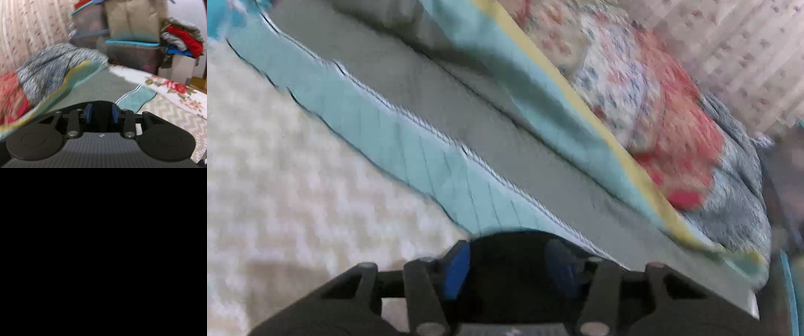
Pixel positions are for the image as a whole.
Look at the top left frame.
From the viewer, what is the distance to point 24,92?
37.5 cm

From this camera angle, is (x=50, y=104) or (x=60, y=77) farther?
(x=60, y=77)

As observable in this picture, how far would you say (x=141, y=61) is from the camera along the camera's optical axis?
0.513 meters

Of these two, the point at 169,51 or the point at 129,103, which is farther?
the point at 169,51

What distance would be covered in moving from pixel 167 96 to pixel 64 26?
120.7 centimetres

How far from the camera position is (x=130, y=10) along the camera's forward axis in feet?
1.241

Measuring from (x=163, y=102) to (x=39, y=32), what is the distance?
48.16 inches

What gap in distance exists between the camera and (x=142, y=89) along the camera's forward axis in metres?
0.352

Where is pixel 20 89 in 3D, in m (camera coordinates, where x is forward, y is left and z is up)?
(0.368, 0.425, -0.030)

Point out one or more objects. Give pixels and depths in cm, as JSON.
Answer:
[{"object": "tan cushion", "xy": [133, 20], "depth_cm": 40.7}]

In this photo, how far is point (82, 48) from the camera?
664mm

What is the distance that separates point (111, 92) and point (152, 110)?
7.06 inches

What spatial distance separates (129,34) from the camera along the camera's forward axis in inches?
18.82

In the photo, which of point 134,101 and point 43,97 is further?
point 43,97

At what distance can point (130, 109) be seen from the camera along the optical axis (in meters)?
0.287

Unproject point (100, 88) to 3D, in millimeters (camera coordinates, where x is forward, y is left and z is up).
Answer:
(426, 5, -23)

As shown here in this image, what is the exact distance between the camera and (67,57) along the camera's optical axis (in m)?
0.563

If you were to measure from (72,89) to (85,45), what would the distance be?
59.0cm
